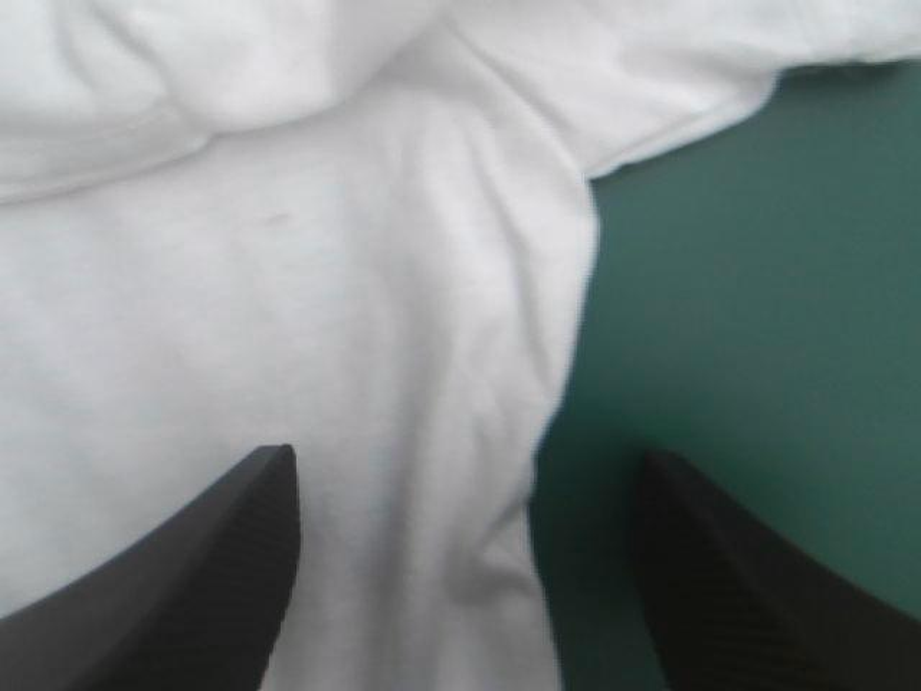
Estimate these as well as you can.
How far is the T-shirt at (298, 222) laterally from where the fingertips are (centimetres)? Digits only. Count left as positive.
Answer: 2.9
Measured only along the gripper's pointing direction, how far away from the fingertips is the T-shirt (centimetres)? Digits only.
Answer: 1.5
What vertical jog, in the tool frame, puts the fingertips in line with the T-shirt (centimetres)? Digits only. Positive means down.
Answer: -4.5
